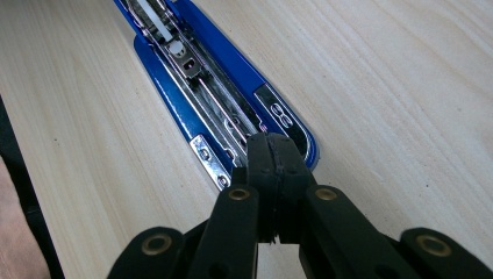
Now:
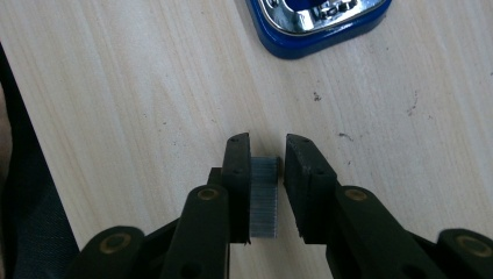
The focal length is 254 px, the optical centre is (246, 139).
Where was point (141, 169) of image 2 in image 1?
out of view
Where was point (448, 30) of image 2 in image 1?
[375, 159]
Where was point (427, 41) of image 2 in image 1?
[360, 171]
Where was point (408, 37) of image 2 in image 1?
[344, 172]
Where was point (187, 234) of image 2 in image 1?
on the gripper
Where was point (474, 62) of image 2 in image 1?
[407, 180]
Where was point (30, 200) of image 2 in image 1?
out of view
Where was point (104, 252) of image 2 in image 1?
on the gripper
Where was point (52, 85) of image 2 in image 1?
[85, 263]
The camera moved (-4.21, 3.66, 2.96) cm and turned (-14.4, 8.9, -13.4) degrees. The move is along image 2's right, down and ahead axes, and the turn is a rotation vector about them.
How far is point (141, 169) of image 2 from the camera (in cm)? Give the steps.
Same point in image 1: out of view, so can't triangulate
Depth by eye ≈ 11.9 cm
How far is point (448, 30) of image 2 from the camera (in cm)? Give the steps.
Same point in image 1: (375, 159)
Lens distortion: small
Without the rotation = (375, 159) rotated by (14.4, -8.9, 13.4) degrees = (328, 119)
Parallax in x = 328 − 448 = -120 px
Pixels from centre = 328 − 246 = 82 px
Depth = (focal length × move right − pixels from centre × move ahead) ÷ parallax = (254 × (-4.21) − 82 × 2.96) ÷ (-120) = (-1069.34 − 242.72) ÷ (-120) = -1312.06 ÷ (-120) = 10.9 cm
